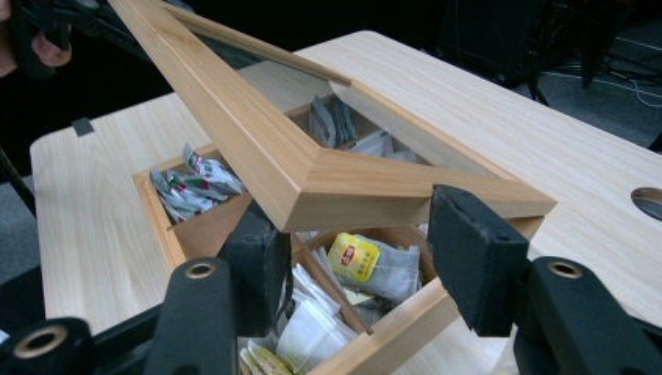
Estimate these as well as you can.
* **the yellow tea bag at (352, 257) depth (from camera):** 23 centimetres
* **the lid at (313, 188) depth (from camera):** 8 centimetres
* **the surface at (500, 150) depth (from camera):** 40 centimetres
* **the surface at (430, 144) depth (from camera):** 29 centimetres
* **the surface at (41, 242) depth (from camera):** 33 centimetres
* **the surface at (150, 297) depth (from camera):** 29 centimetres
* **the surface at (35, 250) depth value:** 108 centimetres
